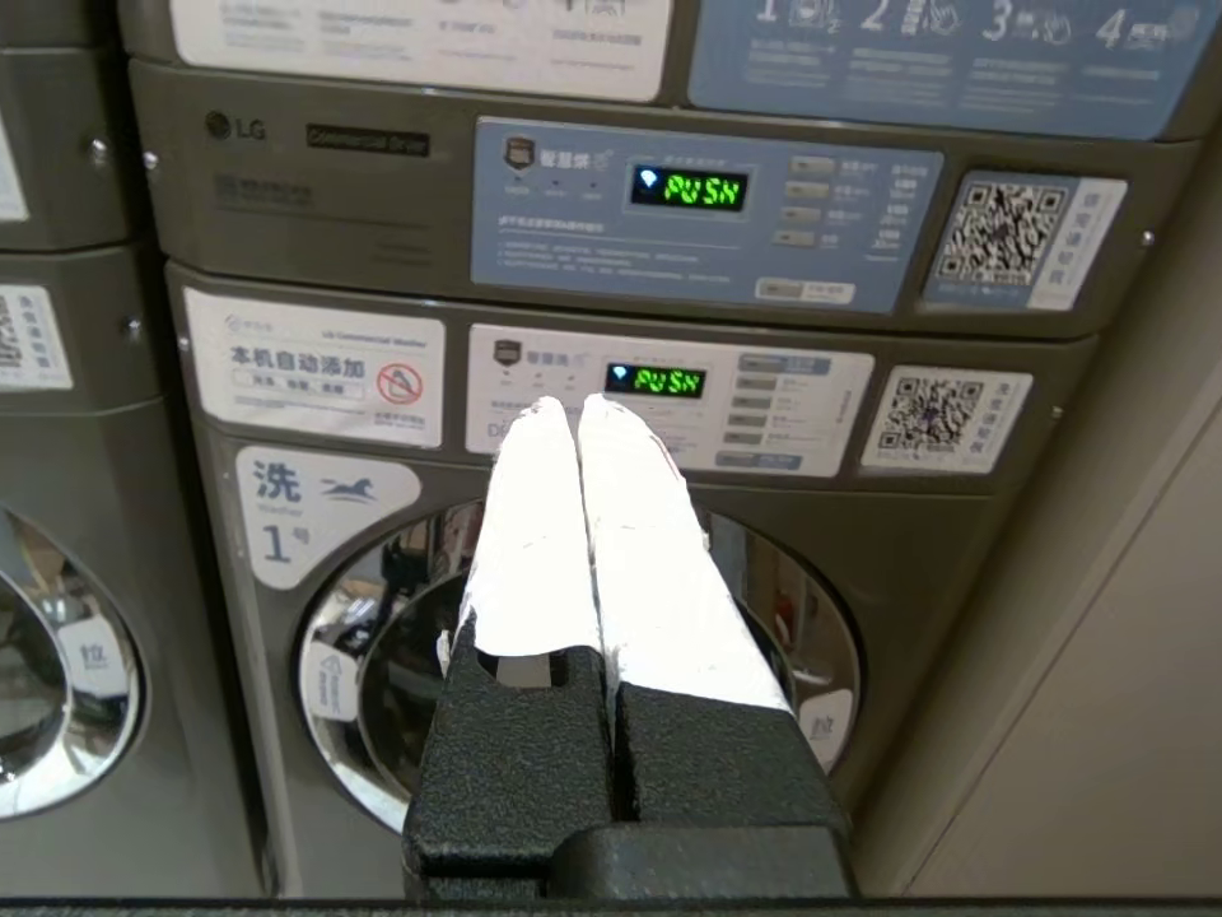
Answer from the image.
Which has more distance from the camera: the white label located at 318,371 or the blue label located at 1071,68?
the white label

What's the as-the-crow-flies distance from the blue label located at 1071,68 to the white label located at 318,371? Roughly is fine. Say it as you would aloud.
twenty inches

